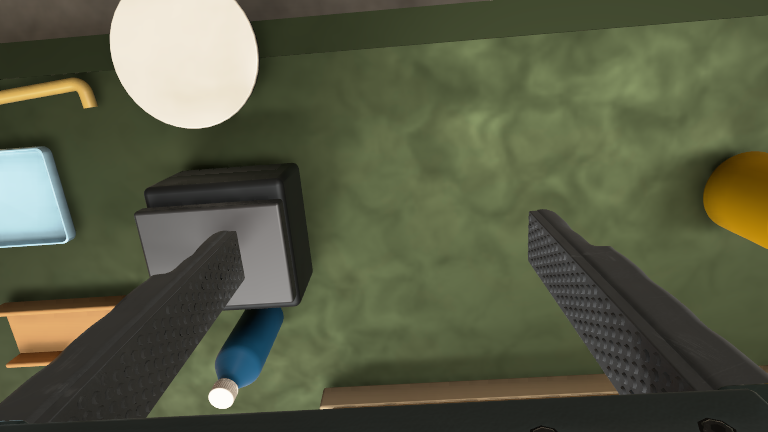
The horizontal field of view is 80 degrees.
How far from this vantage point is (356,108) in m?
0.580

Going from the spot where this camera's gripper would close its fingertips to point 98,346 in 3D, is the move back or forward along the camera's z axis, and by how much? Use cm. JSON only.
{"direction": "back", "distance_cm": 8.8}

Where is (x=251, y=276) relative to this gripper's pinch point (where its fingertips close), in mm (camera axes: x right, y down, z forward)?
(-147, 54, 308)

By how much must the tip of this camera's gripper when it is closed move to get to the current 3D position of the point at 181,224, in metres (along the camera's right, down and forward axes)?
(-0.218, -0.004, 0.291)

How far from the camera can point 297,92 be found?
1.887 feet

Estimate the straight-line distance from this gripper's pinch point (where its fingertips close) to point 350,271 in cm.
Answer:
44.8

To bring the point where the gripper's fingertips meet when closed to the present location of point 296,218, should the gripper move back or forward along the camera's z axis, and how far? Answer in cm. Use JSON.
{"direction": "forward", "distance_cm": 35.6}

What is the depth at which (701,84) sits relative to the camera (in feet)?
1.843

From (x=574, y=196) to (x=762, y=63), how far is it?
0.858 ft

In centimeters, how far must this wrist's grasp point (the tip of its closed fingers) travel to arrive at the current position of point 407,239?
42.6

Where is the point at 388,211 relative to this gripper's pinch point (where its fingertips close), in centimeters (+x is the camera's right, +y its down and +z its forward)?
(0.7, -1.9, 41.2)

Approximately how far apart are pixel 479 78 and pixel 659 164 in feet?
0.849

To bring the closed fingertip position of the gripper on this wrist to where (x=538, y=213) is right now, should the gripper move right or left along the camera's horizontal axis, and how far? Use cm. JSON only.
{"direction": "right", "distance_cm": 6.6}

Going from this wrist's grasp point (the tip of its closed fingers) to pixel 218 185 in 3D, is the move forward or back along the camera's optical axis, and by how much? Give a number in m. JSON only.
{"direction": "forward", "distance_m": 0.305}

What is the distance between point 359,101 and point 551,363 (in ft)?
1.543

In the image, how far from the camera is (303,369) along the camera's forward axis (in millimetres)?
700

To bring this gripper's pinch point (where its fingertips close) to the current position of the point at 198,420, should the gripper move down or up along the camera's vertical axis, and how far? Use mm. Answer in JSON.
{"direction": "down", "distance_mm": 20}

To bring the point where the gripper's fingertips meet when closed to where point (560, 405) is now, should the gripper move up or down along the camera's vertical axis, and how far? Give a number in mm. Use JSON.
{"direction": "down", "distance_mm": 17}

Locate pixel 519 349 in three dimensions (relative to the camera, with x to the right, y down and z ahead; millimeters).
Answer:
(199, 197, 681)

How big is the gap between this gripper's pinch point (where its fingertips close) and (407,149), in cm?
40.0
